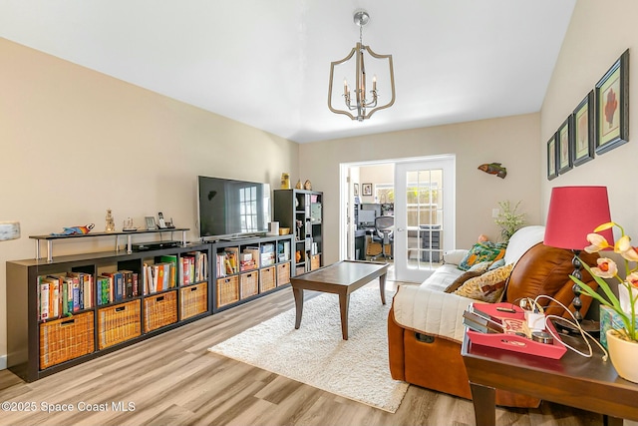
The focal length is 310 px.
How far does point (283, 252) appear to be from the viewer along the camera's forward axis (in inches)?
188

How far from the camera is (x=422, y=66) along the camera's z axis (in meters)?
3.04

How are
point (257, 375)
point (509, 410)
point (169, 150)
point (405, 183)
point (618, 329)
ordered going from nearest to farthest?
1. point (618, 329)
2. point (509, 410)
3. point (257, 375)
4. point (169, 150)
5. point (405, 183)

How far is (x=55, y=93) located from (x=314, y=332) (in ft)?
10.1

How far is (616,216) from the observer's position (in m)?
1.65

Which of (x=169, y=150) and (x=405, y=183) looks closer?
(x=169, y=150)

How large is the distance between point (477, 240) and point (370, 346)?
266cm

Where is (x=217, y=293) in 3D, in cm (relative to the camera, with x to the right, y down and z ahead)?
(-117, 94, 364)

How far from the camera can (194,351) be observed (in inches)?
105

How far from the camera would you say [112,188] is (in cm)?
305

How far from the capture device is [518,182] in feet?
13.7

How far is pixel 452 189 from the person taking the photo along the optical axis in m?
4.77

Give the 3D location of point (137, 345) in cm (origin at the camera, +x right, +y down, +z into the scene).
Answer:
(-161, 117, 278)

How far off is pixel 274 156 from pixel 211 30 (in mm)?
2779

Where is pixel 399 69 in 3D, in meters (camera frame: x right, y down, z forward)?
(0.79, -1.42, 3.11)

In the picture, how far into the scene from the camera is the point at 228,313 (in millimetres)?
3613

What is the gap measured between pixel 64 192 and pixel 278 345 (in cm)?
228

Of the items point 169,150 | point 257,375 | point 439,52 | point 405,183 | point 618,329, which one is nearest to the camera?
point 618,329

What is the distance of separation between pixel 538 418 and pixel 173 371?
7.81ft

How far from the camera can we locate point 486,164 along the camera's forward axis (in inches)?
171

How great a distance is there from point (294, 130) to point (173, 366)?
3679 mm

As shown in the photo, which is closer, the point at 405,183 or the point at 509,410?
the point at 509,410

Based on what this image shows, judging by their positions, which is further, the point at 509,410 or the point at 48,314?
the point at 48,314
